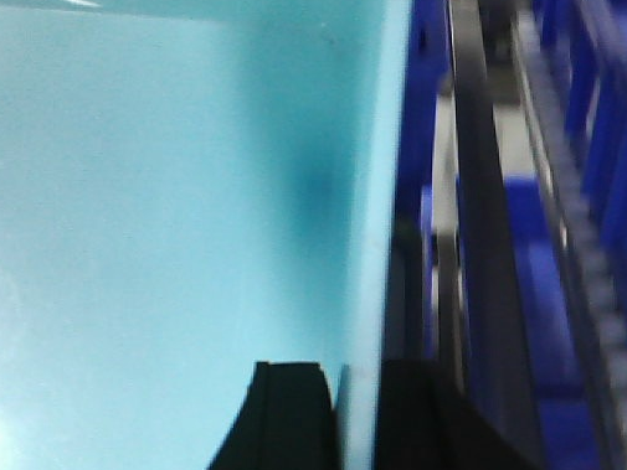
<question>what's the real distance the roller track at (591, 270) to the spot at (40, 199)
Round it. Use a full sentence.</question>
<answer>A straight line from the roller track at (591, 270) to the spot at (40, 199) would be 45 centimetres long.</answer>
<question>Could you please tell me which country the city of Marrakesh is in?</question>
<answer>Marrakesh is in Morocco.</answer>
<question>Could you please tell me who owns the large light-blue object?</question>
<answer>Sorry, the photo can't show that.</answer>
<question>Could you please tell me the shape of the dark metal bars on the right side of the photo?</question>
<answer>Long and straight.</answer>
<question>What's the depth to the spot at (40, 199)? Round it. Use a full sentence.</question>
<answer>The estimated depth of the spot at (40, 199) from the camera is 21 centimetres.</answer>
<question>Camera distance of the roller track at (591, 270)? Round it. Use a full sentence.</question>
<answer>The photo places the roller track at (591, 270) at a depth of 52 centimetres.</answer>
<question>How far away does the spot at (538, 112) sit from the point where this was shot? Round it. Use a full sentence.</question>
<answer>The distance between the lens and the spot at (538, 112) is 70 centimetres.</answer>
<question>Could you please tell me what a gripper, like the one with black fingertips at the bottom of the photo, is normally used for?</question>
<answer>It is normally used for grasping and holding objects so they can be picked up or moved.</answer>
